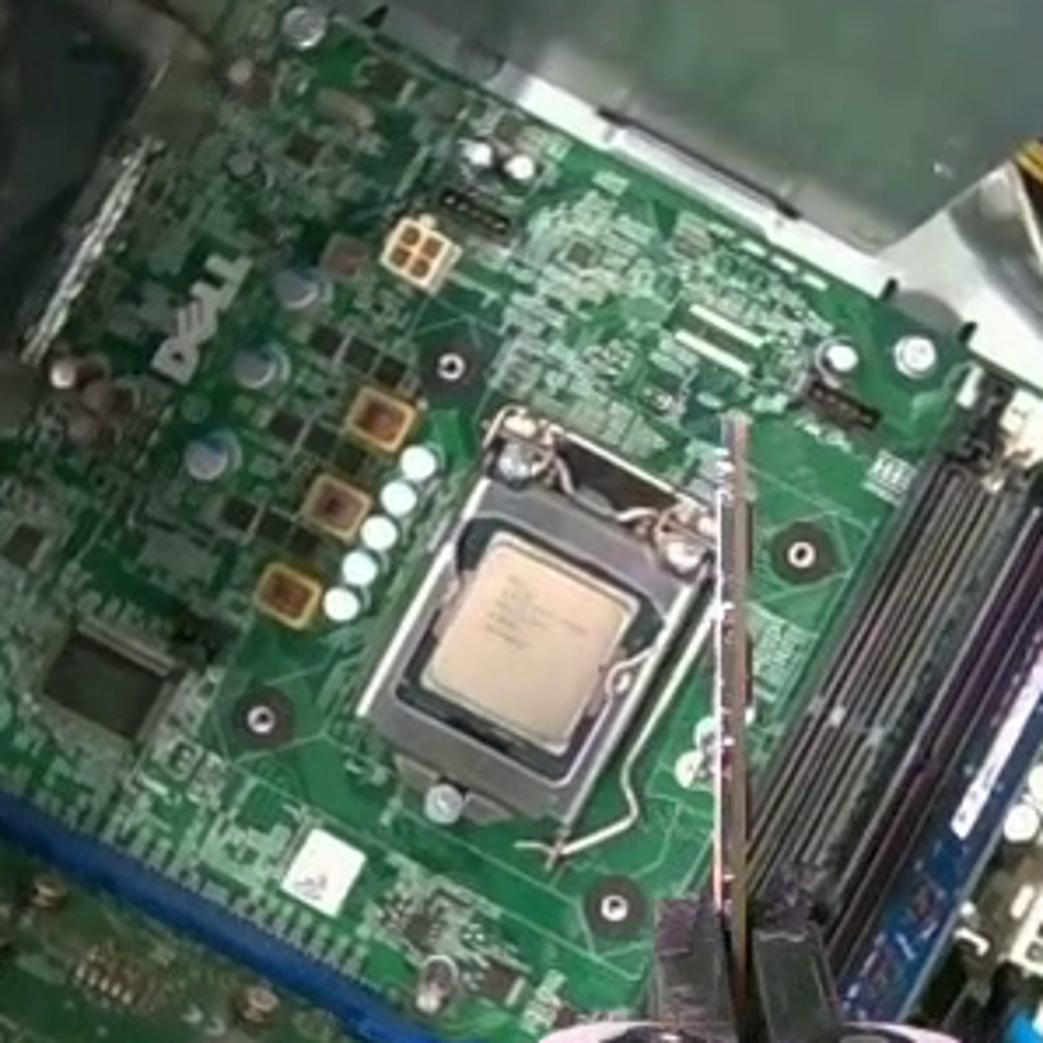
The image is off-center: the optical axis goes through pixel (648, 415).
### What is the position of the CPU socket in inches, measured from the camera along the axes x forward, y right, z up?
(10.1, -0.6, -1.3)

